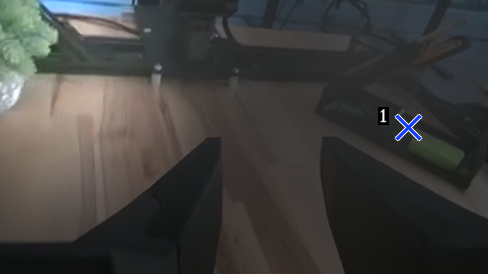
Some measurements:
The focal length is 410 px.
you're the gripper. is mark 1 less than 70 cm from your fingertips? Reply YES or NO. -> YES
